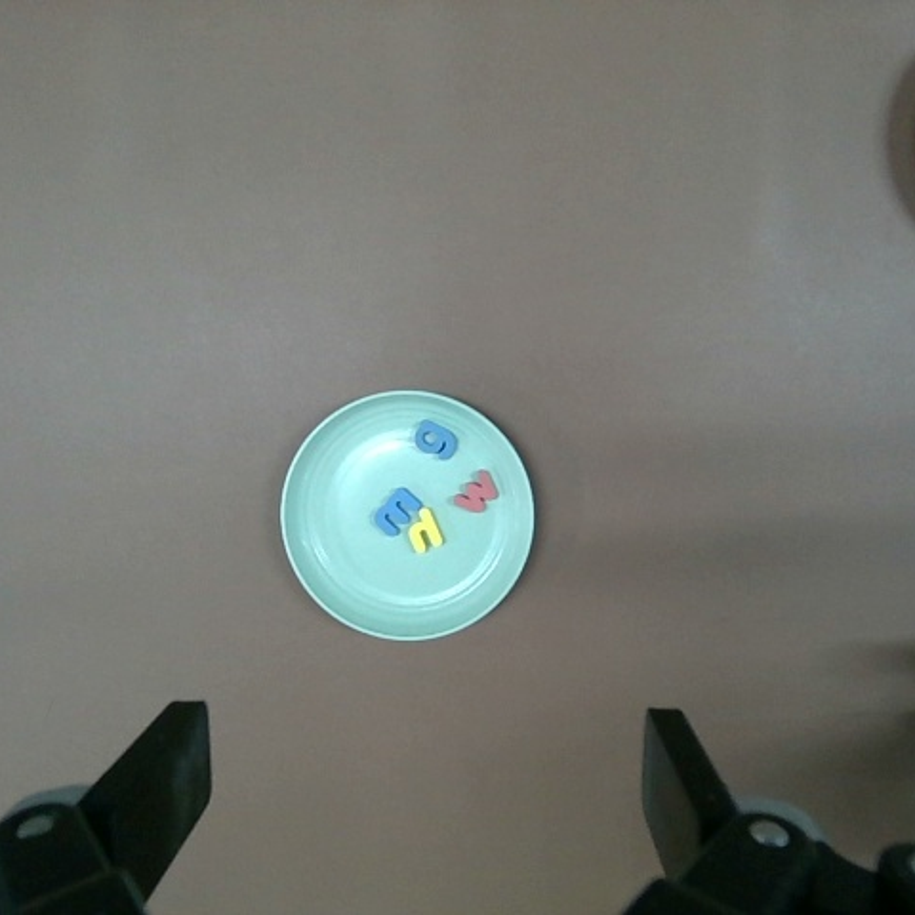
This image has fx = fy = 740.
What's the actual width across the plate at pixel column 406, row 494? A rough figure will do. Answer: Something like 20 centimetres.
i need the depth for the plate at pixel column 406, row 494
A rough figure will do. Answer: Roughly 60 centimetres from the viewpoint.
